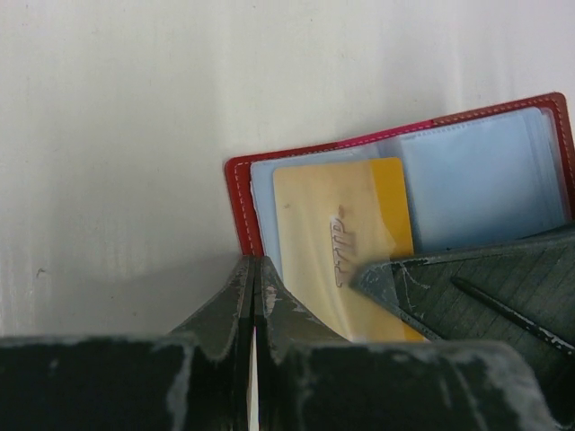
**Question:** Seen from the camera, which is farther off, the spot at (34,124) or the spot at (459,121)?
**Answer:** the spot at (459,121)

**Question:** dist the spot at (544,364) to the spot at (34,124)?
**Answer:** 18 cm

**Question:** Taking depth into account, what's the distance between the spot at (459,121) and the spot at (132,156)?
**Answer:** 14 cm

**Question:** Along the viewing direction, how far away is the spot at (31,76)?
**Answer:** 11 cm

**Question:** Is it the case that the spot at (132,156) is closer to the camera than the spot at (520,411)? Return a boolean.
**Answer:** false

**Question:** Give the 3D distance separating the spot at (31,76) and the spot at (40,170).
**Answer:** 3 cm

